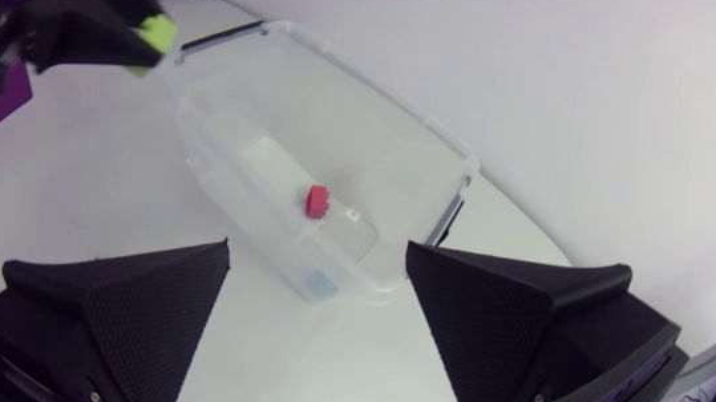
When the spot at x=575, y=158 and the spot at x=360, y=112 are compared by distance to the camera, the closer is the spot at x=360, y=112.
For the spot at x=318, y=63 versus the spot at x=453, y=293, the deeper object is the spot at x=318, y=63.
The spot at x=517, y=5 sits 34.5cm from the camera.
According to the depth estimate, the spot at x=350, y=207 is 41.5cm from the camera.
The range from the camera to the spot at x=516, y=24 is 36.7cm.
